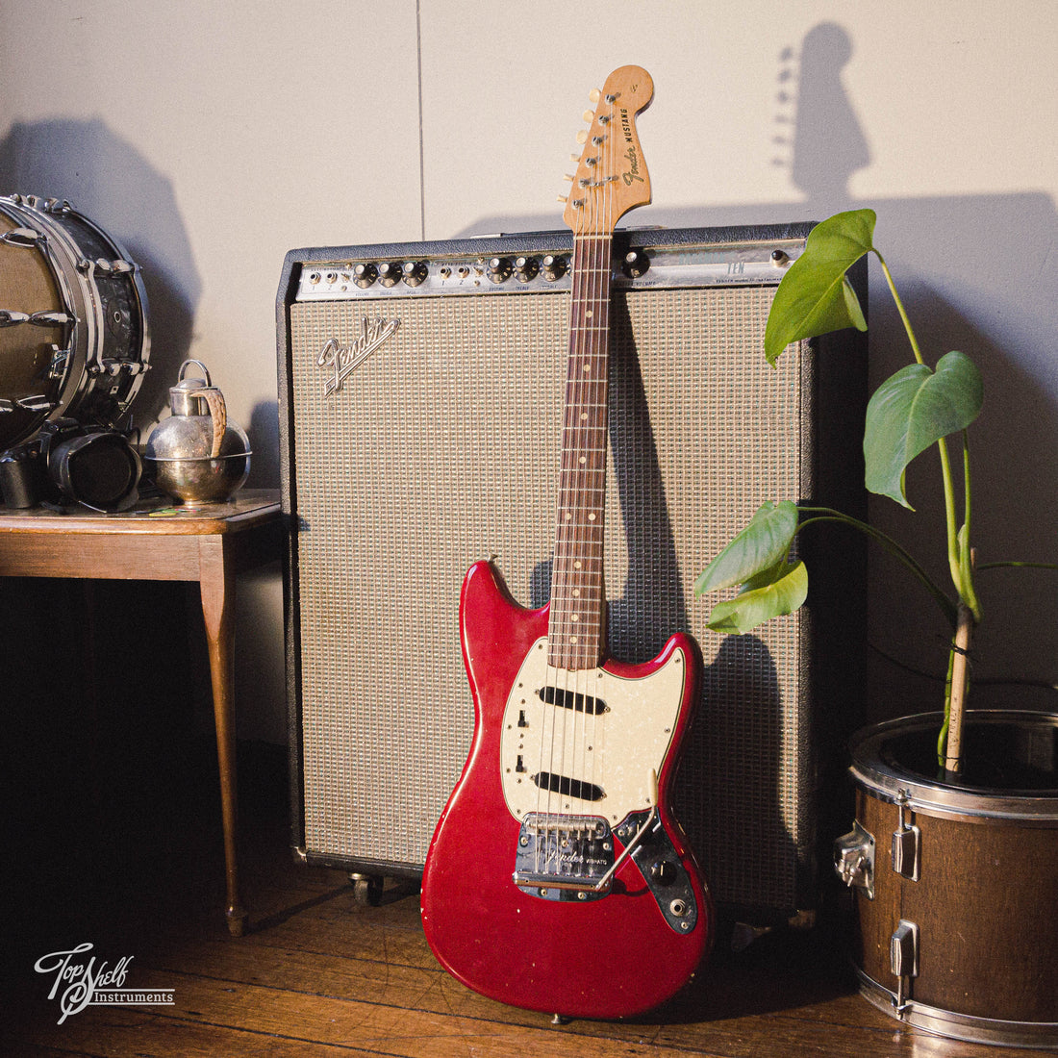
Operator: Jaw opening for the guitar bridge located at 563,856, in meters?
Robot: About 0.099 m across.
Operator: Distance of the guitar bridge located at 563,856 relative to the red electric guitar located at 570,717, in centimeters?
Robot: I'd say 13.9 cm.
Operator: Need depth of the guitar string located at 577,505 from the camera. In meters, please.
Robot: Roughly 1.518 m.
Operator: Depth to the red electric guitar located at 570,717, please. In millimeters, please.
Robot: The depth is 1489 mm.
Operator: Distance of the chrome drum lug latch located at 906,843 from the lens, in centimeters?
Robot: The depth is 143.8 cm.
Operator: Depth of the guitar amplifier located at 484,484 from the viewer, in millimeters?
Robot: I'd estimate 1601 mm.
